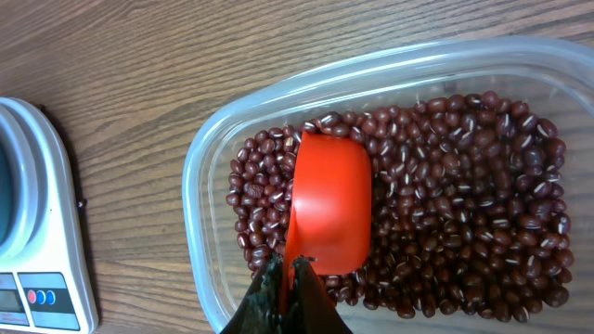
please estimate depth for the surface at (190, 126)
Along the camera's viewing axis, the surface at (190, 126) is 22.1 centimetres out.
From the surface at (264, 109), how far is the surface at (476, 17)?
The direct distance between the surface at (264, 109) and the surface at (476, 17) works out to 12.0 centimetres.
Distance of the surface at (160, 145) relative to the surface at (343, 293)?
The distance of the surface at (343, 293) from the surface at (160, 145) is about 17.4 centimetres.
